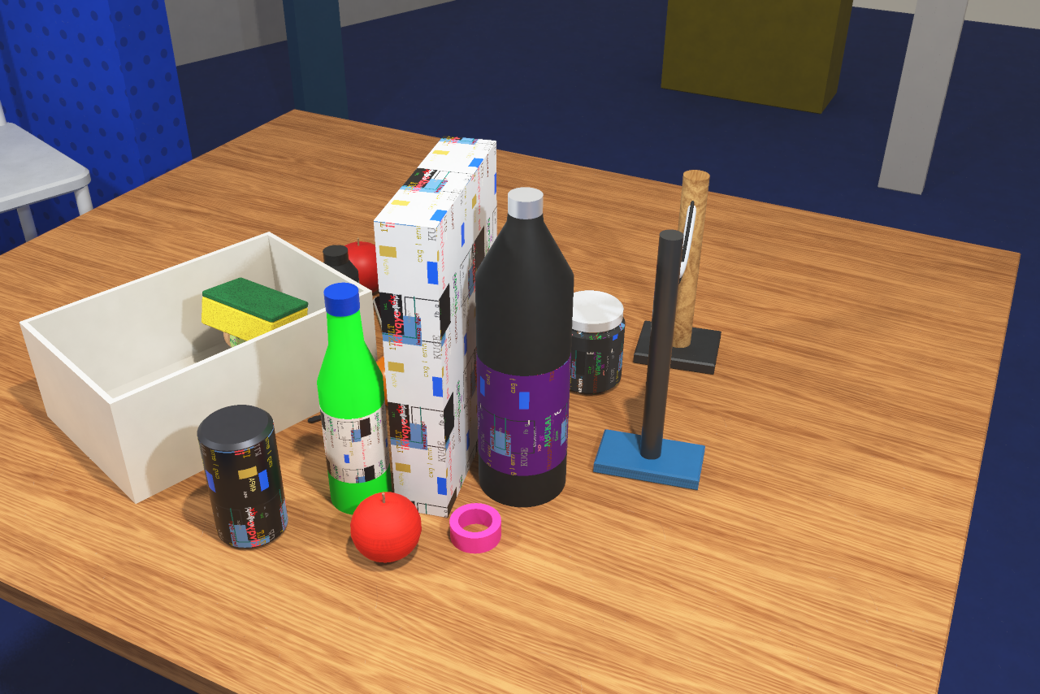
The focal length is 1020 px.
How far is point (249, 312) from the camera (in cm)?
109.3
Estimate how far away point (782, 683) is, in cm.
82.1
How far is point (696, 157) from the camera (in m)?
3.340
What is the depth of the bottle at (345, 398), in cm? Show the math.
Real size ≈ 5.7 cm
Endpoints: (319, 401), (383, 394)
Apparent size = √((383 − 319)² + (401 − 394)²) = 64 px
Depth = focal length × real size ÷ apparent size = 1020 × 5.7 ÷ 64 = 90.8 cm
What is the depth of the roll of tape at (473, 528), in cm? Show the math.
Real size ≈ 4.6 cm
Endpoints: (450, 528), (500, 528)
Apparent size = 500 − 450 = 50 px
Depth = focal length × real size ÷ apparent size = 1020 × 4.6 ÷ 50 = 93.8 cm
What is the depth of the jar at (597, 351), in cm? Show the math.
Real size ≈ 11.4 cm
Endpoints: (595, 393), (600, 291)
Apparent size = √((600 − 595)² + (393 − 291)²) = 102 px
Depth = focal length × real size ÷ apparent size = 1020 × 11.4 ÷ 102 = 114.0 cm
